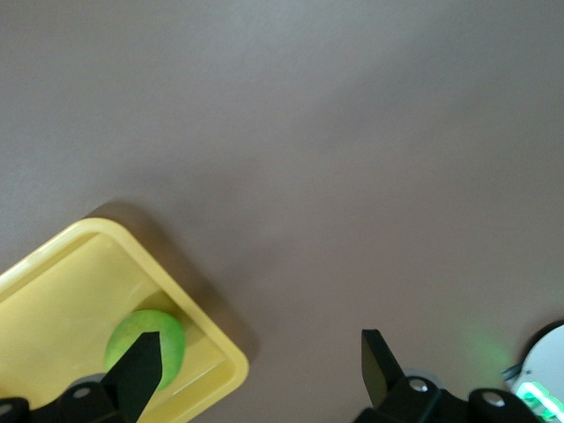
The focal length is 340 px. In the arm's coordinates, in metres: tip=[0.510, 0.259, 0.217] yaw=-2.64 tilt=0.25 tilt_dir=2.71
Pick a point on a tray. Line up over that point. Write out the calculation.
Tray: pixel (211, 336)
Spot straight below the gripper: (241, 206)
Gap right in the image: about -0.041 m
Gap up in the image: about -0.138 m
Image right, in the arm's axes = (cos(yaw), sin(yaw)) = (cos(-2.64), sin(-2.64)) = (-0.877, -0.481)
Image up, in the arm's axes = (-sin(yaw), cos(yaw)) = (0.481, -0.877)
Move = gap right * image right + gap up * image up = -0.041 * (-0.877, -0.481) + (-0.138) * (0.481, -0.877) = (-0.030, 0.141) m
Goal = tip + move = (0.510, 0.259) + (-0.030, 0.141) = (0.480, 0.400) m
Length of the move = sqrt((-0.030)^2 + 0.141^2) = 0.144 m
Already lined up (within 0.02 m)? 0.144 >= 0.02, so no
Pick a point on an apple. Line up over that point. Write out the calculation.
Apple: pixel (129, 332)
Spot straight below the gripper: (241, 206)
Gap right in the image: about -0.119 m
Gap up in the image: about -0.106 m
Image right, in the arm's axes = (cos(yaw), sin(yaw)) = (cos(-2.64), sin(-2.64)) = (-0.877, -0.481)
Image up, in the arm's axes = (-sin(yaw), cos(yaw)) = (0.481, -0.877)
Move = gap right * image right + gap up * image up = -0.119 * (-0.877, -0.481) + (-0.106) * (0.481, -0.877) = (0.053, 0.150) m
Goal = tip + move = (0.510, 0.259) + (0.053, 0.150) = (0.563, 0.409) m
Length of the move = sqrt(0.053^2 + 0.150^2) = 0.159 m
Already lined up (within 0.02 m)? 0.159 >= 0.02, so no
